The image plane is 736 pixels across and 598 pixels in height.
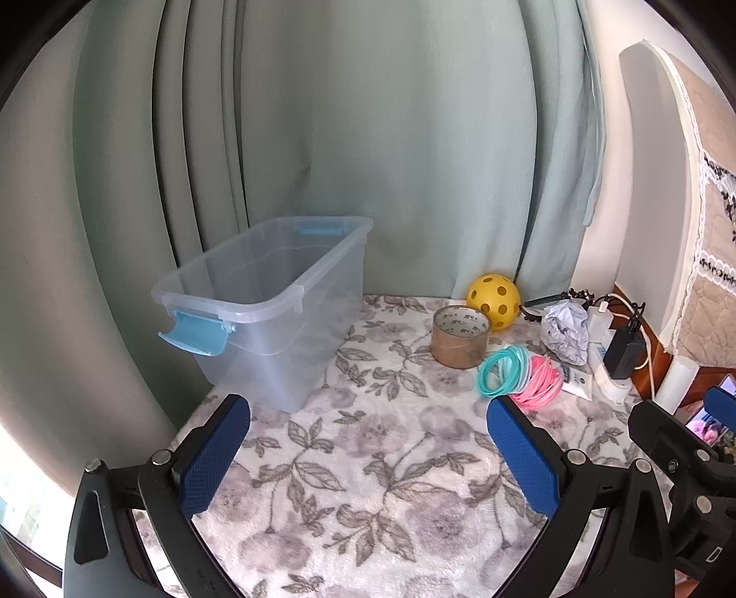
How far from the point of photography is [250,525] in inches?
7.82

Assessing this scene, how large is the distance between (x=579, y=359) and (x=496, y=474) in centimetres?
23.8

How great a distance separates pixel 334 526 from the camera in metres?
0.204

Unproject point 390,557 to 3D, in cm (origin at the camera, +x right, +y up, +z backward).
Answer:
(2.2, -20.4, -17.4)

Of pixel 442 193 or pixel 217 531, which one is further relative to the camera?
pixel 442 193

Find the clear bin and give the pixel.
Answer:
[272, 308]

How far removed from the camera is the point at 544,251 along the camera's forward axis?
15.59 inches

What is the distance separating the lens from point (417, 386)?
1.149 ft

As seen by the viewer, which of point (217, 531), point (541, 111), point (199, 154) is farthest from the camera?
point (199, 154)

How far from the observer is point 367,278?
20.36 inches

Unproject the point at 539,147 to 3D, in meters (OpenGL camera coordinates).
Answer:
(0.257, 0.247, -0.302)

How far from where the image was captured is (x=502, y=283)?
39.5cm

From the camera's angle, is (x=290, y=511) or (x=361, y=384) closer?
(x=290, y=511)

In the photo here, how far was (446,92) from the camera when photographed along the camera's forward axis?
29.1cm

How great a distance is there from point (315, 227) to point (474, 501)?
467mm

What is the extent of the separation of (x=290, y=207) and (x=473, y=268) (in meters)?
0.344

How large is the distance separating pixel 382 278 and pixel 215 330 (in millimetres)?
328

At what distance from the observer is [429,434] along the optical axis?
285 mm
